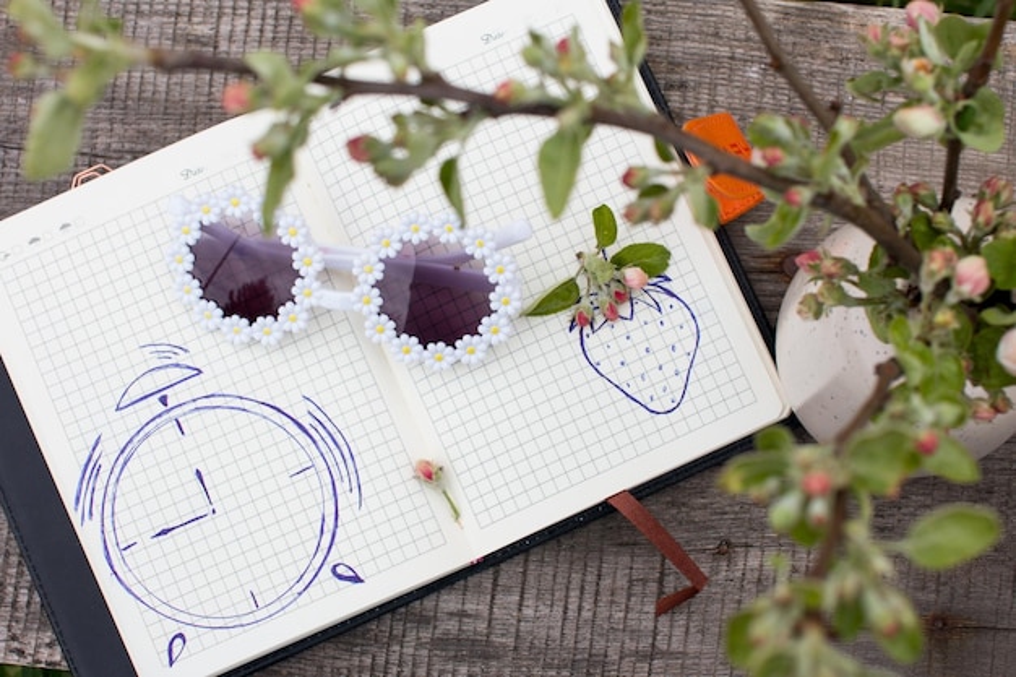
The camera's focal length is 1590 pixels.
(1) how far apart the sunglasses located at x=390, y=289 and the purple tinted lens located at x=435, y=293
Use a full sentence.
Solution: Between the sunglasses located at x=390, y=289 and the purple tinted lens located at x=435, y=293, the distance is 19 millimeters.
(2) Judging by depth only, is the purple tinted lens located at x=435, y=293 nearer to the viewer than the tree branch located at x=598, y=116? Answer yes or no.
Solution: No
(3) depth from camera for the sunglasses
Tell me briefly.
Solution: The depth at the sunglasses is 662 millimeters.
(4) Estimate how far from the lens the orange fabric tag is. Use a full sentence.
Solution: The range from the camera to the orange fabric tag is 668 millimeters.
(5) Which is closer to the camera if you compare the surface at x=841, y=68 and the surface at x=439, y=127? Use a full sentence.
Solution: The nearer to the camera, of the surface at x=841, y=68 and the surface at x=439, y=127, is the surface at x=439, y=127.
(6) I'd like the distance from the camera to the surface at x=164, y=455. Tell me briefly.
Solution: The surface at x=164, y=455 is at a depth of 673 millimeters.
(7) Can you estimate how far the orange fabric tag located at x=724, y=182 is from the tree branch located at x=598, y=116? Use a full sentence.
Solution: The distance of the tree branch located at x=598, y=116 from the orange fabric tag located at x=724, y=182 is about 210 millimeters.
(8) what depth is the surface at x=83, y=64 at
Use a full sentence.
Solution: The camera sees the surface at x=83, y=64 at a depth of 444 millimeters.
